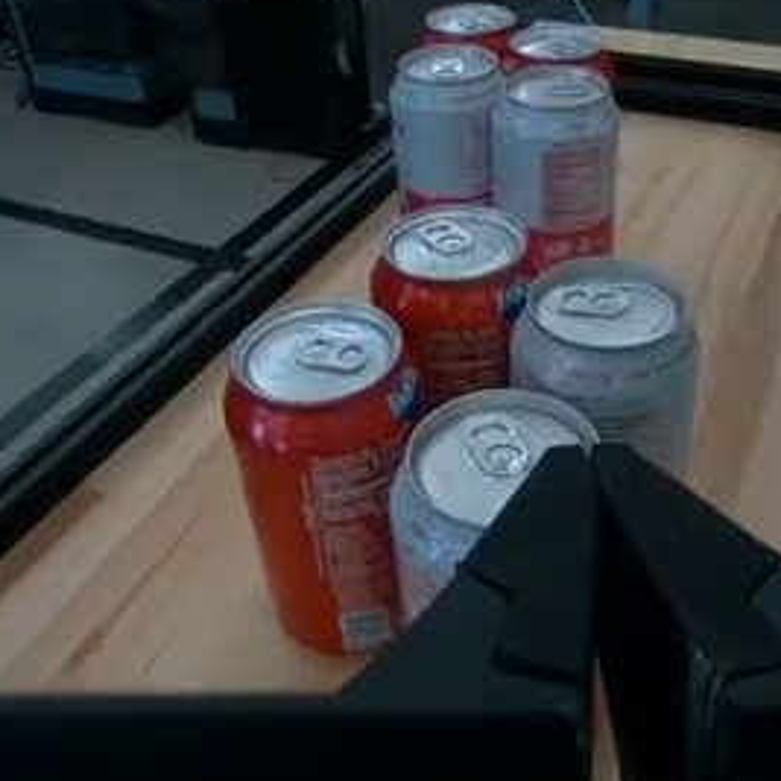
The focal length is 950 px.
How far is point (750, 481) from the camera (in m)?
0.420
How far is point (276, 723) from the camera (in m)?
0.034
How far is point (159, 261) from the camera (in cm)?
224.2
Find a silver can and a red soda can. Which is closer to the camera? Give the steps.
Silver can: at (604, 343), depth: about 30.6 cm
Red soda can: at (460, 24), depth: about 56.2 cm
Compare the depths: 30.6 < 56.2
Answer: silver can
